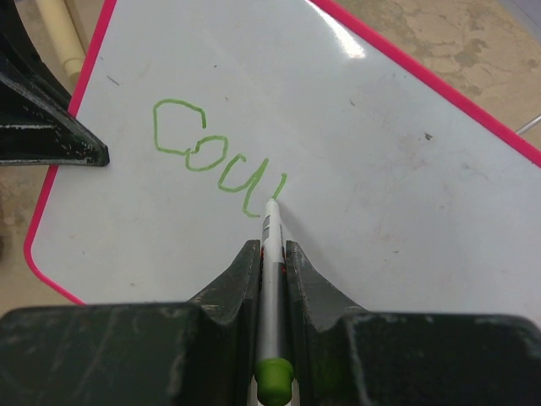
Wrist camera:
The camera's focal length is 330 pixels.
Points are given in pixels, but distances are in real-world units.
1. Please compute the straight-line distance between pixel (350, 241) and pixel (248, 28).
That's roughly 13.3 centimetres.
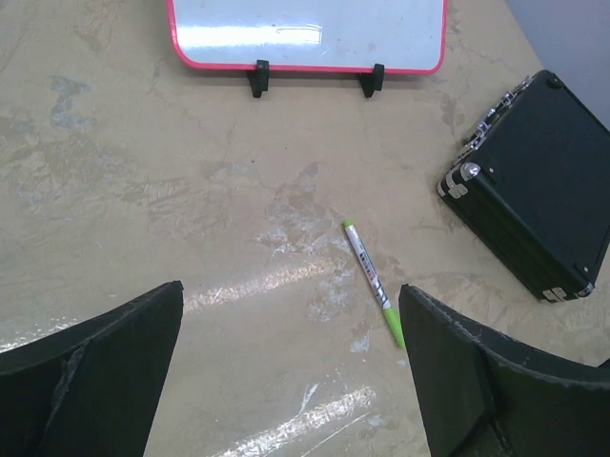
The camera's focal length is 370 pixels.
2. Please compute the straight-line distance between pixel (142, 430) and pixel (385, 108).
That's roughly 45.5 centimetres.
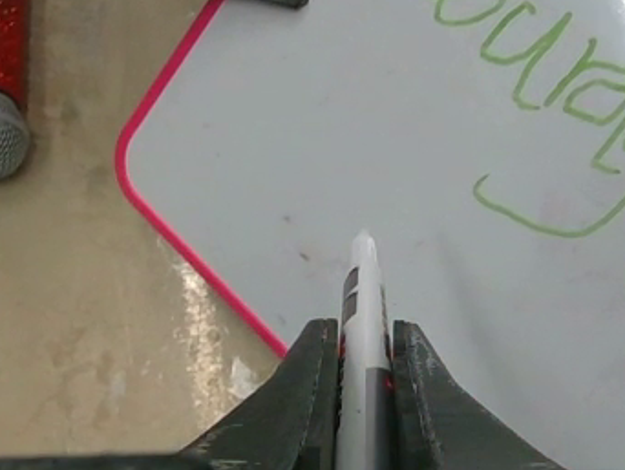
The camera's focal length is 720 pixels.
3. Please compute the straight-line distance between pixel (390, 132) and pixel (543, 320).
That's roughly 10.1 centimetres.
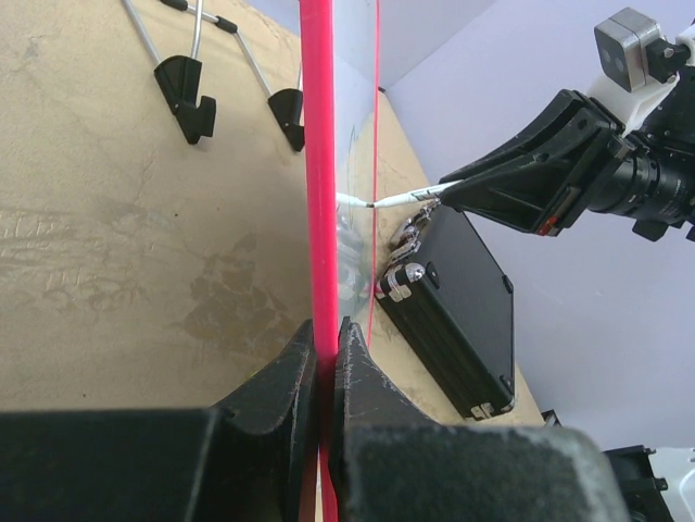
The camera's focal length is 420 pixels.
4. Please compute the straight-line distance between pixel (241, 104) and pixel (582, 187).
That's roughly 33.1 centimetres.
